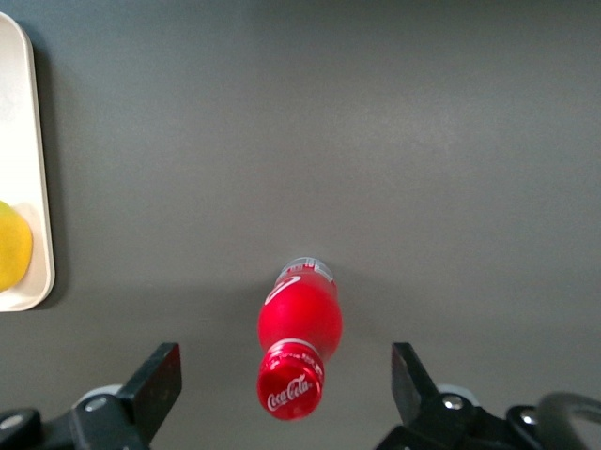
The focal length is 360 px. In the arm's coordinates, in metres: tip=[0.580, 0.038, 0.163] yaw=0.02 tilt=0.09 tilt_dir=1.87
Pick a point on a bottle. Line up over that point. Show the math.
Bottle: pixel (299, 316)
Where the gripper would land: (282, 349)
Offset right in the image ≈ 0.006 m
Offset up in the image ≈ 0.006 m
Image right, in the arm's axes = (cos(yaw), sin(yaw)) = (cos(0.02), sin(0.02)) = (1.000, 0.020)
Image up, in the arm's axes = (-sin(yaw), cos(yaw)) = (-0.020, 1.000)
Move = offset right × image right + offset up × image up = 0.006 × (1.000, 0.020) + 0.006 × (-0.020, 1.000) = (0.006, 0.006) m
New position = tip + move = (0.580, 0.038) + (0.006, 0.006) = (0.586, 0.044) m
Length of the move = √(0.006² + 0.006²) = 0.008 m
Lined up to begin with (within 0.02 m)? 0.008 < 0.02, so yes
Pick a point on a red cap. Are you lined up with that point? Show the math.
Red cap: pixel (291, 370)
Where the gripper would land: (282, 349)
Offset right in the image ≈ 0.005 m
Offset up in the image ≈ -0.002 m
Image right, in the arm's axes = (cos(yaw), sin(yaw)) = (cos(0.02), sin(0.02)) = (1.000, 0.020)
Image up, in the arm's axes = (-sin(yaw), cos(yaw)) = (-0.020, 1.000)
Move = offset right × image right + offset up × image up = 0.005 × (1.000, 0.020) + (-0.002) × (-0.020, 1.000) = (0.005, -0.002) m
New position = tip + move = (0.580, 0.038) + (0.005, -0.002) = (0.585, 0.036) m
Length of the move = √(0.005² + (-0.002)²) = 0.005 m
Lined up (within 0.02 m)? 0.005 < 0.02, so yes
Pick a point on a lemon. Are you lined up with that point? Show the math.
Lemon: pixel (15, 233)
Where the gripper would land: (282, 349)
Offset right in the image ≈ -0.235 m
Offset up in the image ≈ 0.046 m
Image right, in the arm's axes = (cos(yaw), sin(yaw)) = (cos(0.02), sin(0.02)) = (1.000, 0.020)
Image up, in the arm's axes = (-sin(yaw), cos(yaw)) = (-0.020, 1.000)
Move = offset right × image right + offset up × image up = -0.235 × (1.000, 0.020) + 0.046 × (-0.020, 1.000) = (-0.236, 0.041) m
New position = tip + move = (0.580, 0.038) + (-0.236, 0.041) = (0.344, 0.079) m
Length of the move = √((-0.236)² + 0.041²) = 0.240 m
Lined up (within 0.02 m)? 0.240 ≥ 0.02, so no
